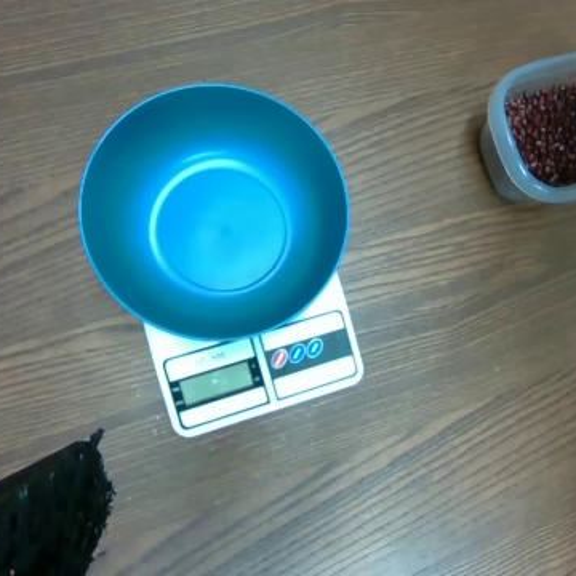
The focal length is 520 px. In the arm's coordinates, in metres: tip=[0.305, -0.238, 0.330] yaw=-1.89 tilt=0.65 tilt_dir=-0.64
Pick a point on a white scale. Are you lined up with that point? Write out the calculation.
White scale: at (256, 367)
Where the gripper would land, going straight down: (267, 392)
Error right in the picture ~ -0.009 m
Error up in the picture ~ 0.020 m
Picture right, in the arm's axes = (cos(yaw), sin(yaw)) = (cos(-1.89), sin(-1.89)) = (-0.314, -0.949)
Picture up, in the arm's axes = (-sin(yaw), cos(yaw)) = (0.949, -0.314)
Move = error right * picture right + error up * picture up = -0.009 * (-0.314, -0.949) + 0.020 * (0.949, -0.314) = (0.022, 0.002) m
New position = tip + move = (0.305, -0.238) + (0.022, 0.002) = (0.327, -0.236) m
Distance to move = sqrt(0.022**2 + 0.002**2) = 0.022 m
Lined up (within 0.02 m)? 0.022 >= 0.02, so no
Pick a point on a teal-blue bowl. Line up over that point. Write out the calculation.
Teal-blue bowl: at (213, 208)
Where the gripper would land, going straight down: (267, 392)
Error right in the picture ~ -0.047 m
Error up in the picture ~ 0.138 m
Picture right, in the arm's axes = (cos(yaw), sin(yaw)) = (cos(-1.89), sin(-1.89)) = (-0.314, -0.949)
Picture up, in the arm's axes = (-sin(yaw), cos(yaw)) = (0.949, -0.314)
Move = error right * picture right + error up * picture up = -0.047 * (-0.314, -0.949) + 0.138 * (0.949, -0.314) = (0.146, 0.001) m
New position = tip + move = (0.305, -0.238) + (0.146, 0.001) = (0.451, -0.237) m
Distance to move = sqrt(0.146**2 + 0.001**2) = 0.146 m
Lined up before moving (within 0.02 m)? 0.146 >= 0.02, so no
